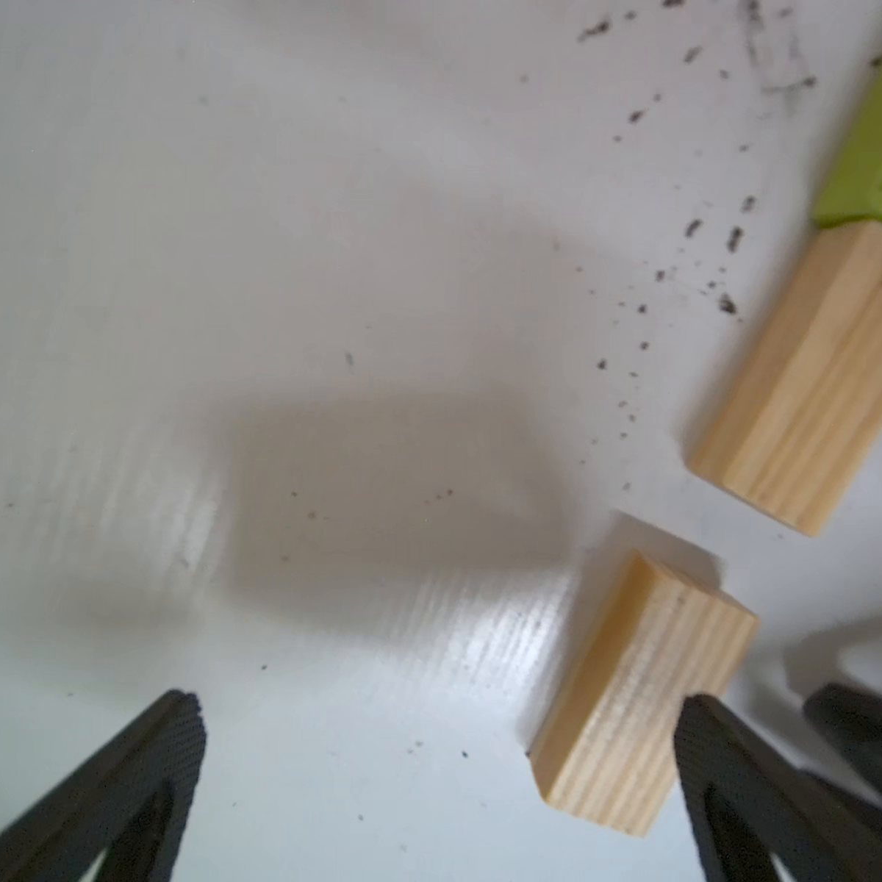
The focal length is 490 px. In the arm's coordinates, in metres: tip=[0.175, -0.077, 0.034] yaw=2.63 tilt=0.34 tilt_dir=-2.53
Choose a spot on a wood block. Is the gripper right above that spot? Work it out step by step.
Wood block: at (667, 650)
Where the gripper would land: (426, 641)
Error right in the picture ≈ 0.054 m
Error up in the picture ≈ 0.002 m
Picture right, in the arm's axes = (cos(yaw), sin(yaw)) = (cos(2.63), sin(2.63)) = (-0.872, 0.490)
Picture up, in the arm's axes = (-sin(yaw), cos(yaw)) = (-0.490, -0.872)
Move = error right × picture right + error up × picture up = 0.054 × (-0.872, 0.490) + 0.002 × (-0.490, -0.872) = (-0.048, 0.025) m
Target = tip + move = (0.175, -0.077) + (-0.048, 0.025) = (0.127, -0.052) m
Length of the move = √((-0.048)² + 0.025²) = 0.054 m
Lined up (within 0.02 m)? 0.054 ≥ 0.02, so no
